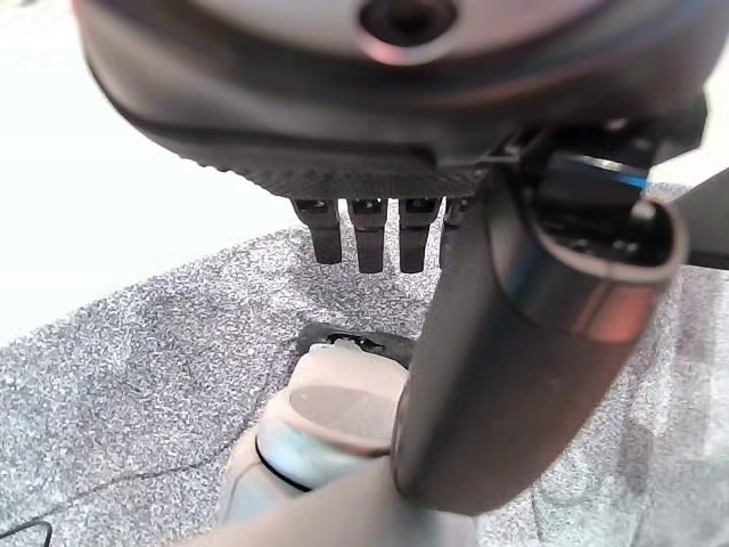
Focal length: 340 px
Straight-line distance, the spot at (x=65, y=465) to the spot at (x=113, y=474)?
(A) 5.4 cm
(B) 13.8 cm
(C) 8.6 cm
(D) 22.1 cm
A

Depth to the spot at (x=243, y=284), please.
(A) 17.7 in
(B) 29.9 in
A

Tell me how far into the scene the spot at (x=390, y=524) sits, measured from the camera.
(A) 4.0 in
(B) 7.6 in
A

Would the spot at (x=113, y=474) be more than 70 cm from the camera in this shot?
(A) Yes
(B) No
B

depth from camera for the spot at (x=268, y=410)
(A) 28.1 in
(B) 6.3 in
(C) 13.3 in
B

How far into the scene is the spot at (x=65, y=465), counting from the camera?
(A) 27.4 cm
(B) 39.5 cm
B

